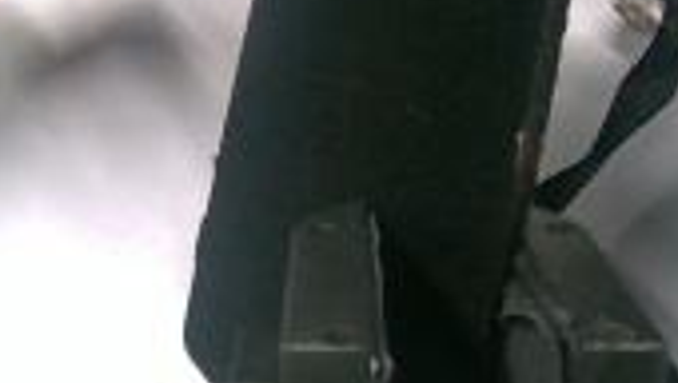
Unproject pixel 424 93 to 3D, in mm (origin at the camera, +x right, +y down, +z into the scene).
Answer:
(9, -10, 91)

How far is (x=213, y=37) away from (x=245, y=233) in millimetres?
128

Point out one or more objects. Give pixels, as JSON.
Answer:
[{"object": "thin black strap", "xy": [644, 93]}]

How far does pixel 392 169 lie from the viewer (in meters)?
0.10

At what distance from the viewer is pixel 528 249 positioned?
0.281 feet

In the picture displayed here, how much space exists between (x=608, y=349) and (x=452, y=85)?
33 millimetres

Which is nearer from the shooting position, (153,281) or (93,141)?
(153,281)

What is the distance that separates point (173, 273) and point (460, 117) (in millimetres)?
120

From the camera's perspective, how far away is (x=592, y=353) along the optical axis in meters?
0.07

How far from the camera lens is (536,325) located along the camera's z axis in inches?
3.01

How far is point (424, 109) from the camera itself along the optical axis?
0.09 m

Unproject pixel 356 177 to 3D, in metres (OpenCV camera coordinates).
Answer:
(0.002, -0.002, 0.101)

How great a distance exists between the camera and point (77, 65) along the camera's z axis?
0.26 metres

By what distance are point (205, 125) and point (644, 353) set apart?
0.17m

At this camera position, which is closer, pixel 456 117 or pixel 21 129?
pixel 456 117

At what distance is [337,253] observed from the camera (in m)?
0.09

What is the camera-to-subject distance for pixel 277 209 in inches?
4.75

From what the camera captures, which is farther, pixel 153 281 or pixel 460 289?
pixel 153 281
